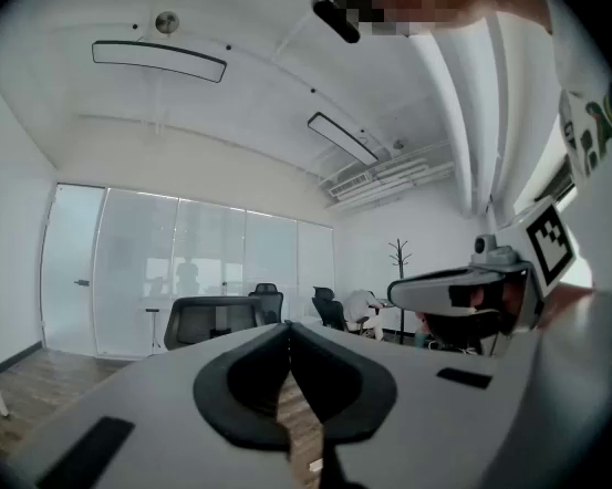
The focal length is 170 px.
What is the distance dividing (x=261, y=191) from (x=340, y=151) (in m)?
1.64

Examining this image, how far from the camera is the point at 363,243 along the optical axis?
3.64 metres

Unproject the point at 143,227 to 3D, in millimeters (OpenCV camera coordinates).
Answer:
(-2205, -249, 1674)

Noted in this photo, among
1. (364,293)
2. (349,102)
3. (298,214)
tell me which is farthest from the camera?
(298,214)

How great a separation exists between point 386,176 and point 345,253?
1920 millimetres

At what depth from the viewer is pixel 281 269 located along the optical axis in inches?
118.06

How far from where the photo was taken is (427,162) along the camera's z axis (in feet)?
8.21

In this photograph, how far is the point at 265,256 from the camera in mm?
2834

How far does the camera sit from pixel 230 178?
8.490 feet

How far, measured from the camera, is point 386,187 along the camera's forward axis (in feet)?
9.50

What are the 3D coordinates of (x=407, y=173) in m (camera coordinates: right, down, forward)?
(1.761, -1.222, 2.548)

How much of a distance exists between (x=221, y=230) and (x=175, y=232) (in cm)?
69.9

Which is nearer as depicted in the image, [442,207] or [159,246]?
[159,246]

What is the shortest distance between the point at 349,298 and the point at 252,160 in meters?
3.00

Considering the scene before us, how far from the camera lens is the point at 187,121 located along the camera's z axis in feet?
5.92

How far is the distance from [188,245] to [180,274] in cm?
44.4

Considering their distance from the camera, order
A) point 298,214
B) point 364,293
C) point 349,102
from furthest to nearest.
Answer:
point 298,214 > point 364,293 > point 349,102

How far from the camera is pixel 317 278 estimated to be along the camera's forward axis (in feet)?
11.55

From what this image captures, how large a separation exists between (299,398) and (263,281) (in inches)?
71.77

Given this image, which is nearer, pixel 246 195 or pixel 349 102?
pixel 349 102

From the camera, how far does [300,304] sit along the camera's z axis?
3138 mm

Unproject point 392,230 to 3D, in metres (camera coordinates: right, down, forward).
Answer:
(1.742, -0.281, 3.199)

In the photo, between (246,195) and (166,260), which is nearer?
(166,260)
